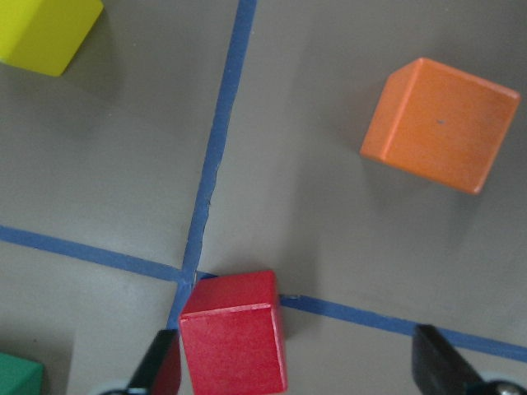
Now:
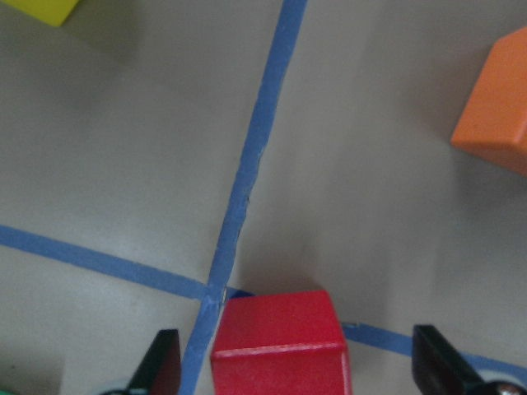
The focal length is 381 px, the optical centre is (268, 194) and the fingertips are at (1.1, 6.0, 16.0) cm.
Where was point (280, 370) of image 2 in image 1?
[228, 325]
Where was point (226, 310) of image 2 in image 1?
[195, 288]
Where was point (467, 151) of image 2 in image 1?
[371, 161]
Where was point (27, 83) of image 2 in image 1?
[36, 120]
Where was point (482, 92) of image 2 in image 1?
[377, 116]
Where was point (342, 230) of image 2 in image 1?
[283, 223]
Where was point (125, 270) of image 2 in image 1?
[118, 261]
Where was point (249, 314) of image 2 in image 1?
[211, 289]
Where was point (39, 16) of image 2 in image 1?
[44, 71]
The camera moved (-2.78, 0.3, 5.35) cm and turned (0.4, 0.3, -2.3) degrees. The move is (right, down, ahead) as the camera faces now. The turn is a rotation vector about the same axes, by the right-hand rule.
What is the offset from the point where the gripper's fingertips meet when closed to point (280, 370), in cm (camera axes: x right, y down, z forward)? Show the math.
Match in image 1: (228, 325)
Lens distortion: small
Without the rotation = (228, 325) rotated by (-0.4, -0.3, 2.3) degrees = (221, 326)
Shift in x = 221 - 280 = -59 px
Pixels from centre = 221 - 268 = -47 px
Depth = (focal length * move right - pixels from centre * move ahead) / shift = (381 * (-2.78) - (-47) * 5.35) / (-59) = (-1059.18 - (-251.45)) / (-59) = -807.73 / (-59) = 13.7 cm
Right of the camera = (x - centre x) * depth / focal length = (280 - 268) * 13.7 / 381 = 0.4 cm
Down from the camera = (y - centre y) * depth / focal length = (370 - 194) * 13.7 / 381 = 6.3 cm
Offset = (right, down, depth) - fingertips = (0.4, 6.3, 13.7) - (1.1, 6.0, 16.0) = (-0.7, 0.3, -2.3) cm
Is that point where the fingertips would close? yes
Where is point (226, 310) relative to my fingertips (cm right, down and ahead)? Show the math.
Match in image 1: (195, 288)
Lens distortion: small
Without the rotation = (195, 288) rotated by (-0.4, -0.3, 2.3) degrees = (189, 288)
Shift in x = 189 - 226 = -37 px
Pixels from centre = 189 - 268 = -79 px
Depth = (focal length * move right - pixels from centre * move ahead) / shift = (381 * (-2.78) - (-79) * 5.35) / (-37) = (-1059.18 - (-422.65)) / (-37) = -636.53 / (-37) = 17.2 cm
Right of the camera = (x - centre x) * depth / focal length = (226 - 268) * 17.2 / 381 = -1.9 cm
Down from the camera = (y - centre y) * depth / focal length = (310 - 194) * 17.2 / 381 = 5.2 cm
Offset = (right, down, depth) - fingertips = (-1.9, 5.2, 17.2) - (1.1, 6.0, 16.0) = (-3.0, -0.8, 1.2) cm
Is that point where the fingertips would close? maybe
